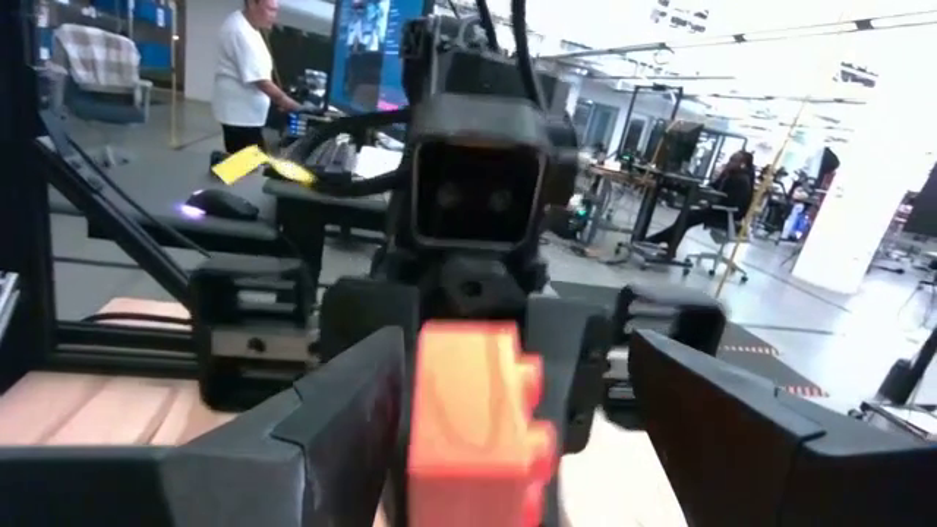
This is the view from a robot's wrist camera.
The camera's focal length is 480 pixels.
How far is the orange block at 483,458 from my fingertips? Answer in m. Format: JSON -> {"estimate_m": 0.034}
